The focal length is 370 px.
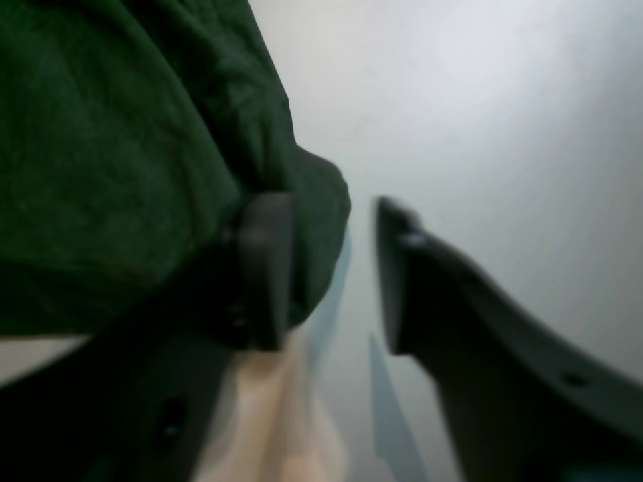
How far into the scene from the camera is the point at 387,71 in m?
0.212

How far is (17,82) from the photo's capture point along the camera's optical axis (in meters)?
0.175

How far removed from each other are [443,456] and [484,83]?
21.2 centimetres

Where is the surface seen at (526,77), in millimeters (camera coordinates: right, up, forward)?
(121, 96, 212)

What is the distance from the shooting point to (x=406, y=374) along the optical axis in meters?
0.201

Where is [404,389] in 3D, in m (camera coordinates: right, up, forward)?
(0.046, -0.082, 0.200)

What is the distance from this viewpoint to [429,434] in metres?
0.198

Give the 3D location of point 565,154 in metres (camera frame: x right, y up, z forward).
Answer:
(0.143, 0.050, 0.210)

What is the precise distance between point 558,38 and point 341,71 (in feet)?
0.429

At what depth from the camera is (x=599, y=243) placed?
0.680 feet

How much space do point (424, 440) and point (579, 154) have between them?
0.610 feet

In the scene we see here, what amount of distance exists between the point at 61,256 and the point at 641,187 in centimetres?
30.2

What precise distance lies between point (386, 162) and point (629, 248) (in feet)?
0.493

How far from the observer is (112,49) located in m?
0.177

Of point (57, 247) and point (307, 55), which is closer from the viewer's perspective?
point (57, 247)

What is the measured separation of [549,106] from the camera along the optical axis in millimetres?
212

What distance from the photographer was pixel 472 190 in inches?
8.21

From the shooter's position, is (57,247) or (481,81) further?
(481,81)

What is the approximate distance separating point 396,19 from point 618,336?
0.733 ft

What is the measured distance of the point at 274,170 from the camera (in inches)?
6.21
